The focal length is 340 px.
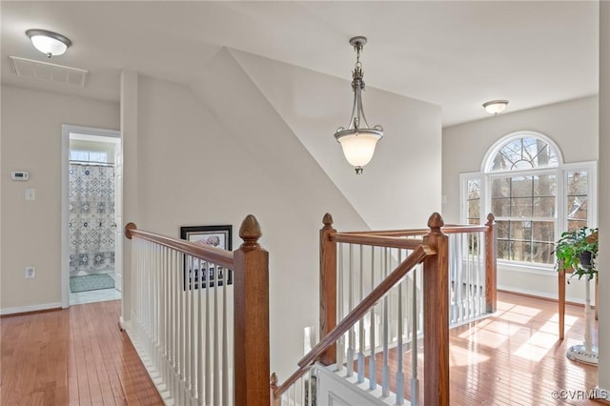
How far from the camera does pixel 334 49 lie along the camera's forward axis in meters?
3.07

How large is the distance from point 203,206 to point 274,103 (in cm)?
155

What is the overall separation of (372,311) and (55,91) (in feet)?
13.9

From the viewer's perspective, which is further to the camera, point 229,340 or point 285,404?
point 285,404

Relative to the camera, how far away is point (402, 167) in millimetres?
4328

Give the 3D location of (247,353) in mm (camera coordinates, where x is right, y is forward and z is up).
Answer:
(-185, 1094, -482)

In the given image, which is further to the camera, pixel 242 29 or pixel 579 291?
pixel 579 291

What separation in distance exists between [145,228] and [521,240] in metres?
5.16

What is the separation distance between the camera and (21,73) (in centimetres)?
339

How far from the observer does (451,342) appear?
10.3 ft

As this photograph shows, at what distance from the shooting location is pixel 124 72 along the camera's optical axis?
11.3 ft

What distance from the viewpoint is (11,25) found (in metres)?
2.62

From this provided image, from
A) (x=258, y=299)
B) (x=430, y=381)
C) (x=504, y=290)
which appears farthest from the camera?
(x=504, y=290)

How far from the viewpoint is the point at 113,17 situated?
8.38ft

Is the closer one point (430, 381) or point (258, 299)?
point (258, 299)

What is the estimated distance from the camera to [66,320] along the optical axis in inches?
140

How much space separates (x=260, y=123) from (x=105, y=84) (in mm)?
1779

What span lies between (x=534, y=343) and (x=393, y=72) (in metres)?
2.92

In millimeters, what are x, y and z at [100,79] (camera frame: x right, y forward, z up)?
(-2182, 3639, 1317)

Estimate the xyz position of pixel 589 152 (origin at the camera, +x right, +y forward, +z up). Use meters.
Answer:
(3.61, 4.33, 0.65)

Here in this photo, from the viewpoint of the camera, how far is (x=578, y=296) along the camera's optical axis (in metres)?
4.41

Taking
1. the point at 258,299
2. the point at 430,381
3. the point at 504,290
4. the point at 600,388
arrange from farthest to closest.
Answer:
the point at 504,290
the point at 600,388
the point at 430,381
the point at 258,299

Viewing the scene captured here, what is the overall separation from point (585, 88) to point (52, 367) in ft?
19.6
